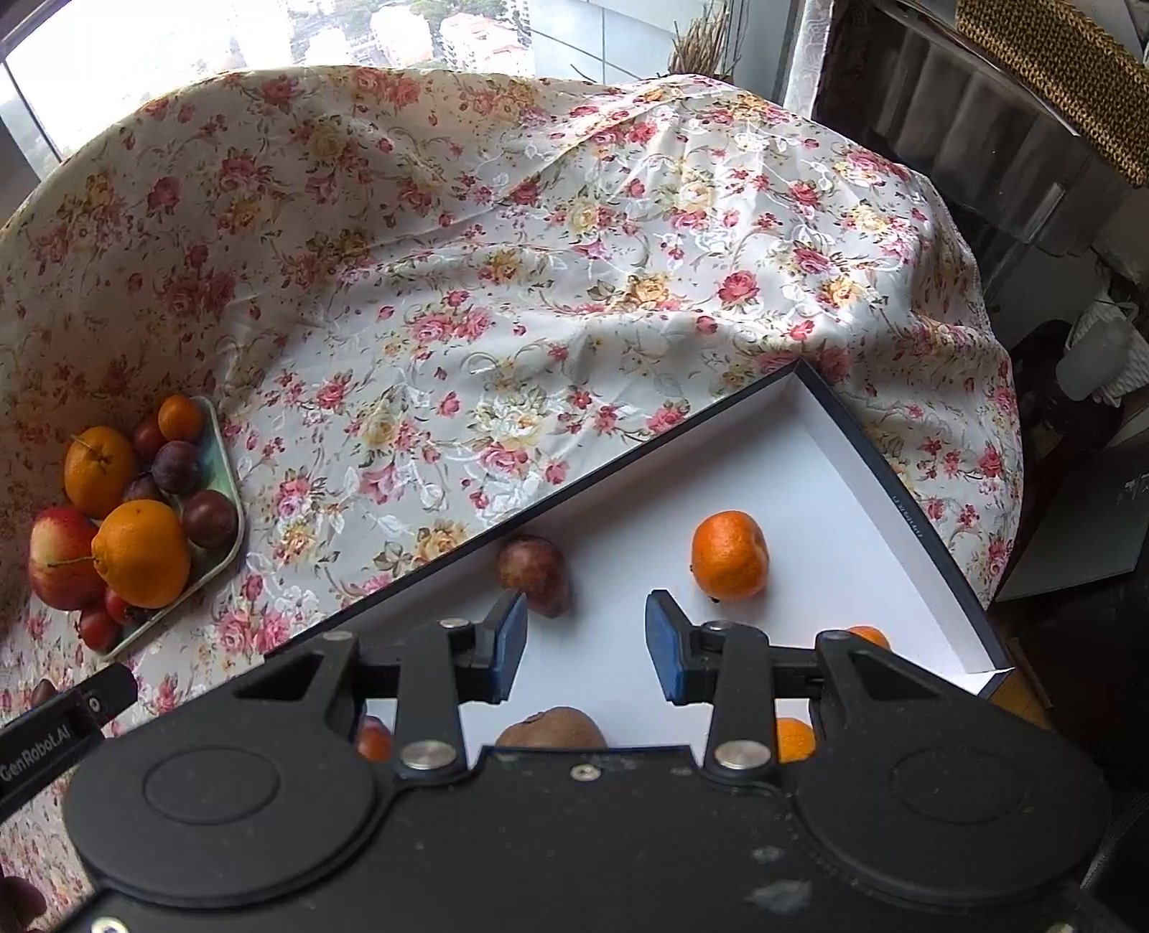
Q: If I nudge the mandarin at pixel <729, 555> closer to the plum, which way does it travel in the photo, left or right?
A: left
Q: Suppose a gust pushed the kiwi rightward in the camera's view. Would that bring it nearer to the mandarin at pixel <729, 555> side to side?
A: yes
